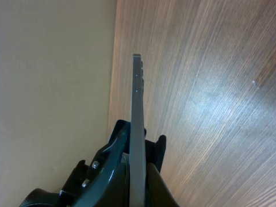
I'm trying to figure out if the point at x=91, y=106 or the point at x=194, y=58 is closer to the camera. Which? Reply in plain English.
Should be the point at x=194, y=58.
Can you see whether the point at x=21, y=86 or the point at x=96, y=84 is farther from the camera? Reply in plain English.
It would be the point at x=96, y=84.
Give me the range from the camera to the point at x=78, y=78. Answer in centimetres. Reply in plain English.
It's about 55.1 cm away.
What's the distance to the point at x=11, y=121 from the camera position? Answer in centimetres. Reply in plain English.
Close to 48.1 cm.
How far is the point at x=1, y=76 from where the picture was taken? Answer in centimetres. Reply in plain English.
It's about 40.2 cm away.
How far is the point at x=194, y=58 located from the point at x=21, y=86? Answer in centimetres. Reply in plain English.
My estimate is 40.4 cm.
